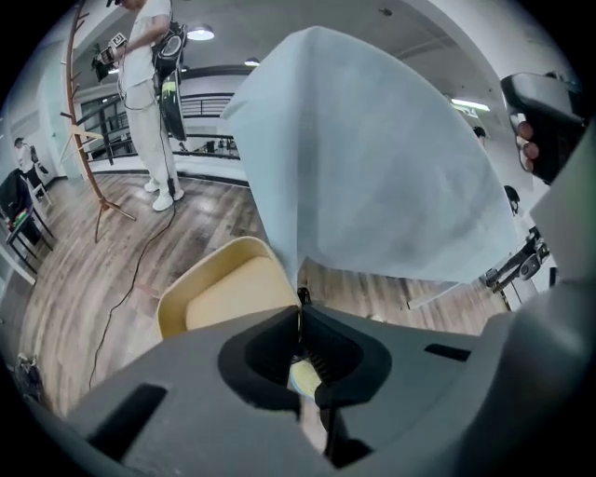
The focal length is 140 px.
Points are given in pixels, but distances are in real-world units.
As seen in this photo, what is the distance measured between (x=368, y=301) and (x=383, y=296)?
0.12 metres

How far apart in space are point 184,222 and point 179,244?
185 mm

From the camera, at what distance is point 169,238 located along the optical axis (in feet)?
2.19

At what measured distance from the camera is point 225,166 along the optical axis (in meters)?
1.20

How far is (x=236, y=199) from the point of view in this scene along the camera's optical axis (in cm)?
103.3

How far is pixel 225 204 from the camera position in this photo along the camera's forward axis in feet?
3.18

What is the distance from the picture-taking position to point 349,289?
2.318 feet

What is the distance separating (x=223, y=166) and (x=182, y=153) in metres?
0.46

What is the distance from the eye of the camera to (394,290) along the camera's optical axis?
2.486 feet

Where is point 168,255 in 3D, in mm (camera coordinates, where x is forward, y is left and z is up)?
(606, 701, -96)

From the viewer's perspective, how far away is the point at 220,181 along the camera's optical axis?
1124 mm

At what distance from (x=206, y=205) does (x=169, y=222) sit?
28.1cm

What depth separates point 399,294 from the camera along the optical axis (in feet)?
2.44

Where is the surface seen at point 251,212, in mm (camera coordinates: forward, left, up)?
(976, 323, 182)

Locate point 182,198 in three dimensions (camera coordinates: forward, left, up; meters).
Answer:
(0.902, 0.887, 0.306)

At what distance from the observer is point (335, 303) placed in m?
0.64
